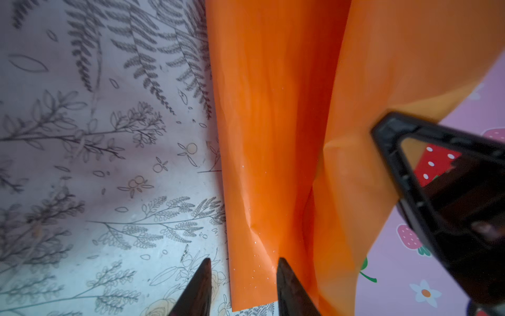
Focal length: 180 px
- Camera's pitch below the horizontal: 42°
